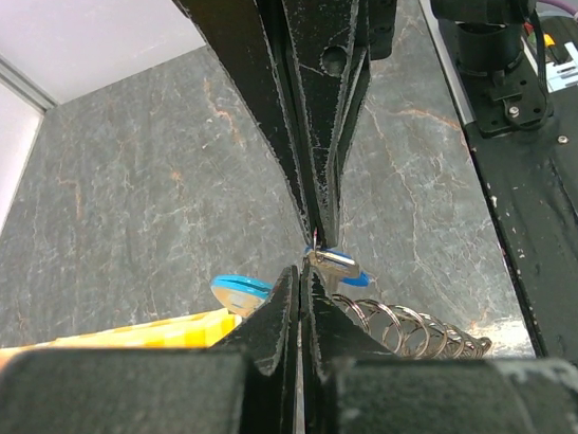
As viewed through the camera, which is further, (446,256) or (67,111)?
(67,111)

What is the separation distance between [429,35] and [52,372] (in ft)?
1.885

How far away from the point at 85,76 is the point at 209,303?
0.597 meters

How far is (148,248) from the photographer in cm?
52.9

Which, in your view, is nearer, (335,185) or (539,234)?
(335,185)

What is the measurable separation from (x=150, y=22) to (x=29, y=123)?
0.319 m

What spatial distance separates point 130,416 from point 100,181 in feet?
2.191

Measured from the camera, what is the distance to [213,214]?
512 millimetres

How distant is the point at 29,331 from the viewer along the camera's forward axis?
54.1 cm

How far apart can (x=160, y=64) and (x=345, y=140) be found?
2.166ft

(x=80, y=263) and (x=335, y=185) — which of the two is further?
(x=80, y=263)

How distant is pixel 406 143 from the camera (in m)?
0.451

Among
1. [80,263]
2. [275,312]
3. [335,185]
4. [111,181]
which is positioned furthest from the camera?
[111,181]

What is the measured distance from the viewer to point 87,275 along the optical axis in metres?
0.549

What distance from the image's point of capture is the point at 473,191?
1.290 feet

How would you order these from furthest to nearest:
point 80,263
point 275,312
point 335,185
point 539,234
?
1. point 80,263
2. point 539,234
3. point 335,185
4. point 275,312

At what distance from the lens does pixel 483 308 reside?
340mm

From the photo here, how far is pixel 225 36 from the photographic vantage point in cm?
11.6

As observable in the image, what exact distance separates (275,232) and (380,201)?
0.395 feet

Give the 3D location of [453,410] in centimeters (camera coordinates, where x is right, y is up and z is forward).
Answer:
(1.2, -1.4, 3.0)

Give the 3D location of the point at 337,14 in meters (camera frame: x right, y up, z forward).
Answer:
(0.013, 0.052, 0.107)

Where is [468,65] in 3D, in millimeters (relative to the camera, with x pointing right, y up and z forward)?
(192, 162, 434)

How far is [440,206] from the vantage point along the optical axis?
39.9cm
